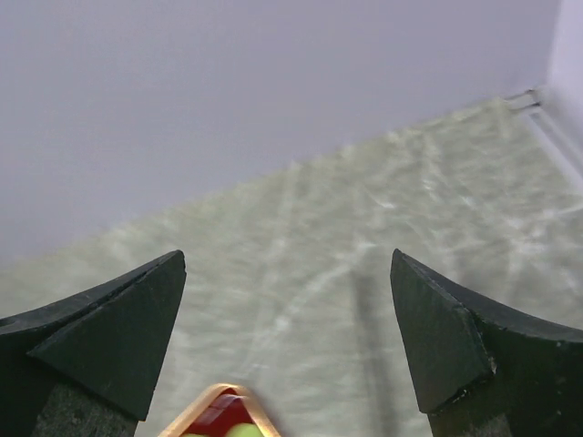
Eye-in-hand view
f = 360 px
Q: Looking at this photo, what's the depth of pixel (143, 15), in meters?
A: 0.41m
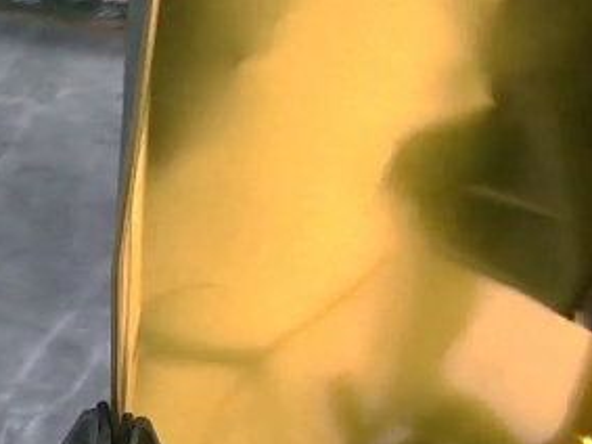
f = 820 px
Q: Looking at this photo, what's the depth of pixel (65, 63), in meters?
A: 0.36m
